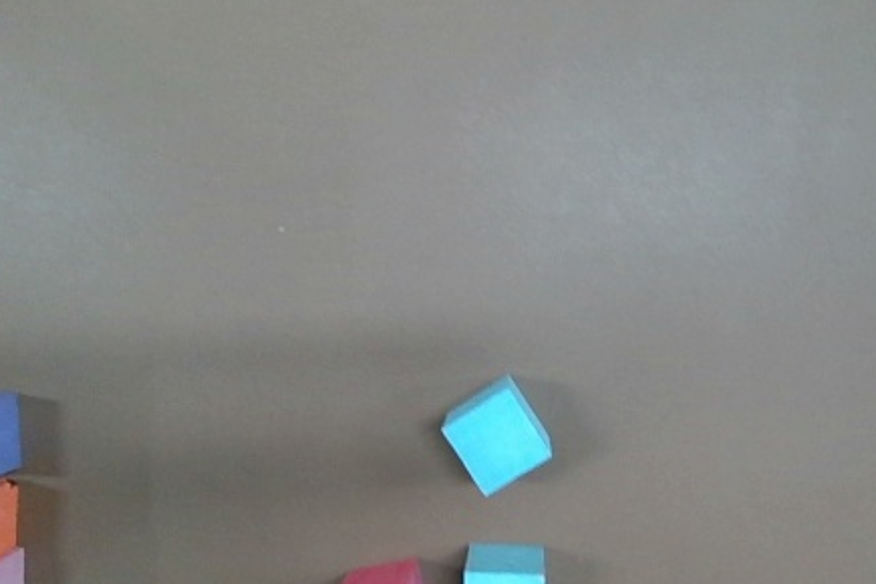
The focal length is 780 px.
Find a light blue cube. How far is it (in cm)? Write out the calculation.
Location: (494, 431)
Opposite edges: (473, 397), (521, 474)
Size in pixels = sqrt((521 - 473)**2 + (474 - 397)**2) = 91 px
Real size ~ 6.7 cm
Depth = focal length * real size / size in pixels = 780 * 6.7 / 91 = 57.4 cm
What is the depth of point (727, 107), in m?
0.593
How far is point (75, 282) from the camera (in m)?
0.608
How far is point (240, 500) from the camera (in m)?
0.637
